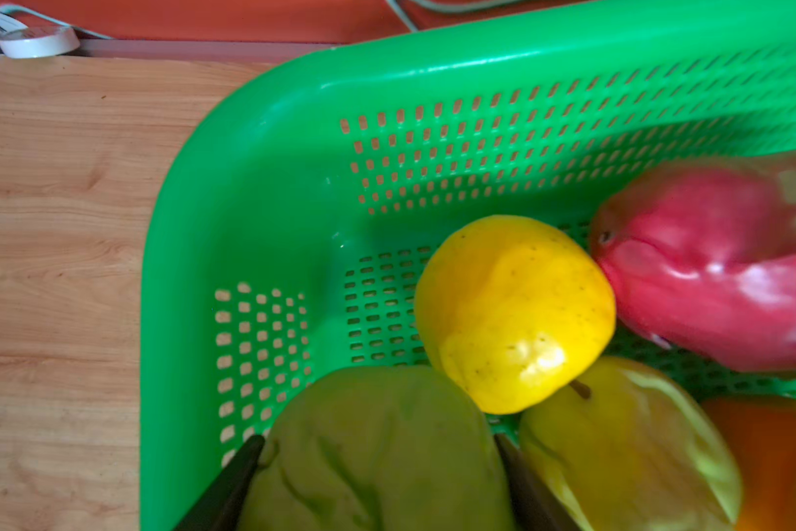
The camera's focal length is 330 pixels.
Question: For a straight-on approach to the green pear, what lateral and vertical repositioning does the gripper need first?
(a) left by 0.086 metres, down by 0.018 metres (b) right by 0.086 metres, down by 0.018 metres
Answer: b

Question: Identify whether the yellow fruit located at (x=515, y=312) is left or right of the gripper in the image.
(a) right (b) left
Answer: a

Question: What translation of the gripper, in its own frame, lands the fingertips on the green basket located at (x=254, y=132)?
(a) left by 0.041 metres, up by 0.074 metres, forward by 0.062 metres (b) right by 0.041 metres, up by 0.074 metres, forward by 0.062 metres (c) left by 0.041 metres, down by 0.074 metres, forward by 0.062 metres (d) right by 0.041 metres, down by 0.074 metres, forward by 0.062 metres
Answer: a

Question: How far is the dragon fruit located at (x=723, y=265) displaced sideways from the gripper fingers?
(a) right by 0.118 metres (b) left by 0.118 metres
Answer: a

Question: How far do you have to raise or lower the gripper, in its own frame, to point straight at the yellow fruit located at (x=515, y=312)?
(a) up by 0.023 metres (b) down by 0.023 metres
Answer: a

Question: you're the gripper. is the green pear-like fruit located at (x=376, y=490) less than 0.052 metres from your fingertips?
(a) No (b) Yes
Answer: b

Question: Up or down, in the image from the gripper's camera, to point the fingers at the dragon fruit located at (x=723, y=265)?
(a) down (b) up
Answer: b

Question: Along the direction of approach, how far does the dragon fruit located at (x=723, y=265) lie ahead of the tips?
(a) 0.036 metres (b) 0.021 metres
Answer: a

